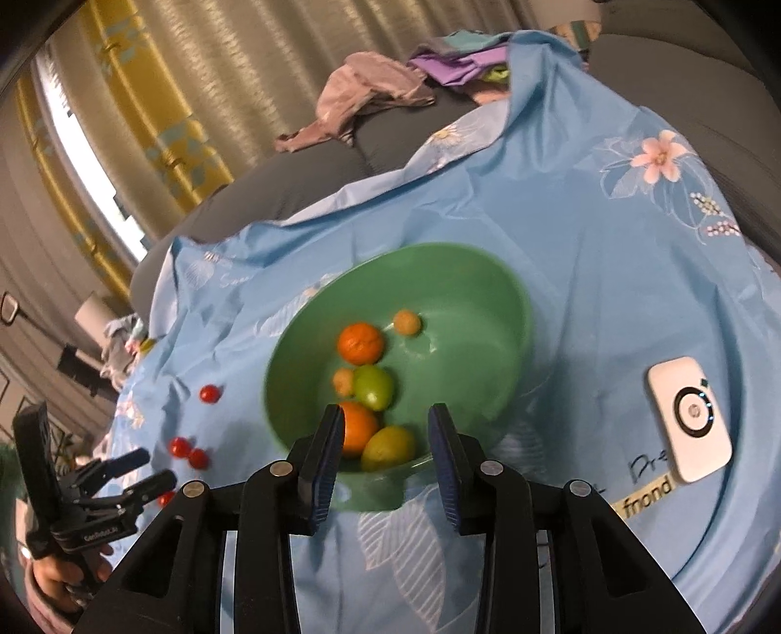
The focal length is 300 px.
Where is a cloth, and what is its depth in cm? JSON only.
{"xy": [370, 82], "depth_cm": 44.5}
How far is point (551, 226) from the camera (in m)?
0.335
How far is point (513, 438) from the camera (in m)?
0.186
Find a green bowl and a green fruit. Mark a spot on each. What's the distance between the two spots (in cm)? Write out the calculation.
Green bowl: pixel (464, 362), depth ≈ 24.6 cm
Green fruit: pixel (372, 384), depth ≈ 24.2 cm
Gap in the image plane ≈ 7.9 cm
Depth gap = 24.6 - 24.2 = 0.4 cm
Distance = √(gap in the image plane² + depth gap²) = √(7.9² + 0.4²) = 7.9 cm
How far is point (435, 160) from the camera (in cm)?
49.3
